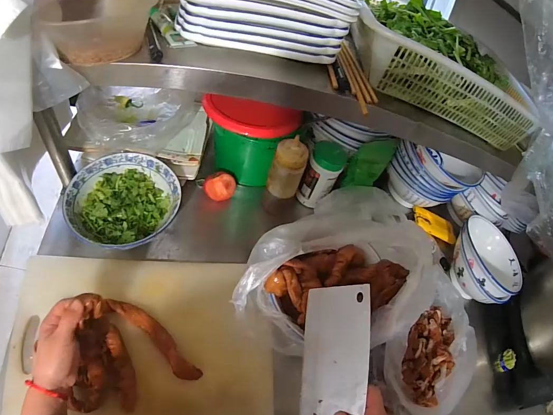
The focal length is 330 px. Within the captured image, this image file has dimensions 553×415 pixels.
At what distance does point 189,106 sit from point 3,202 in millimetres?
406

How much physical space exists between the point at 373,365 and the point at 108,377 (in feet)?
1.427

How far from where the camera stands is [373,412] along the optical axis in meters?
0.310

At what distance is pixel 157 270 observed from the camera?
0.519 m

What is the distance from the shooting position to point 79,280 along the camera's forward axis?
0.464 meters

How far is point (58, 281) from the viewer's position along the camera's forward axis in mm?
447

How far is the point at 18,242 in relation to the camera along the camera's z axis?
3.785 feet

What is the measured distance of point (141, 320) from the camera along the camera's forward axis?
0.446 meters

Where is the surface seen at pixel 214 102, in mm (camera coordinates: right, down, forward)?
(-105, -198, 582)

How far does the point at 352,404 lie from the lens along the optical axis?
0.335m

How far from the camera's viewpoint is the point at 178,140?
2.130 feet

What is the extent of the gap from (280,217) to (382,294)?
0.987ft

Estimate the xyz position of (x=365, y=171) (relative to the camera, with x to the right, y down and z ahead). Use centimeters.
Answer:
(18.6, -7.5, 65.3)

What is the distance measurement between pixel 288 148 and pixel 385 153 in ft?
0.798

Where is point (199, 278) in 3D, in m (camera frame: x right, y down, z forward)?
(-0.128, 0.120, 0.527)

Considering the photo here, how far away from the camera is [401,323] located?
389 millimetres

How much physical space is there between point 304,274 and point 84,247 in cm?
40.5

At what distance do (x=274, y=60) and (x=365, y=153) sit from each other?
0.851 ft
